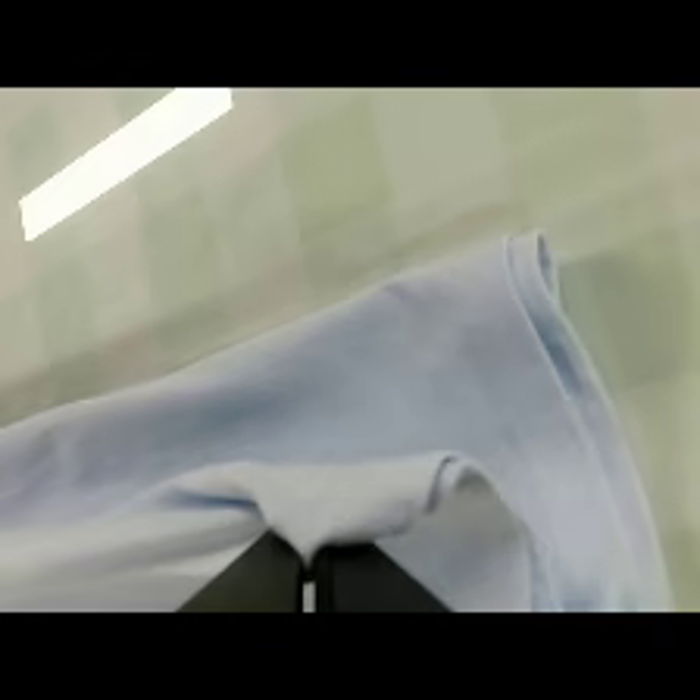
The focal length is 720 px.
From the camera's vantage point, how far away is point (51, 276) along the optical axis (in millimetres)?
346

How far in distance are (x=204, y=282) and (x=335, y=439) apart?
95 mm

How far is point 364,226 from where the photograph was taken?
24.4 cm

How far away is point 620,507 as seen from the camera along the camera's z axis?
197 millimetres

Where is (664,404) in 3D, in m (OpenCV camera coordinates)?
(0.097, 0.004, 0.194)

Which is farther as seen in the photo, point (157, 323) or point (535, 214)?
point (157, 323)

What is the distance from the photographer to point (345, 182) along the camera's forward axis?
0.813ft

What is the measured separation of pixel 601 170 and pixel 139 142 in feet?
0.636

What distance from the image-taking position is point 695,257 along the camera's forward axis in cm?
18.9

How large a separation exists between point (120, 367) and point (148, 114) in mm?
109

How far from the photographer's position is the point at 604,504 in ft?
0.651

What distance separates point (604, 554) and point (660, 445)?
33 mm

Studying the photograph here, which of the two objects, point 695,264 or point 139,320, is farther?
point 139,320

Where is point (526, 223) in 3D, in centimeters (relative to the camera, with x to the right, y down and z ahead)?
(6.6, -4.9, 21.3)

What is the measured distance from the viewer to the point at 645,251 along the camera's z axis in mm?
195

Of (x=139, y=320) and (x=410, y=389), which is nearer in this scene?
(x=410, y=389)

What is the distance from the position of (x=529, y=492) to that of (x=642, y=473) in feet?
0.099

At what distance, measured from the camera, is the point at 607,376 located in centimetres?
20.2

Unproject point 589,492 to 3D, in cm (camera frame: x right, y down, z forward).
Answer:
(8.0, 2.9, 20.0)

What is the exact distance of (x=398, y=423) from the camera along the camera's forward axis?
0.224m

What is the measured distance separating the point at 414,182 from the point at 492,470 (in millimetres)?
96
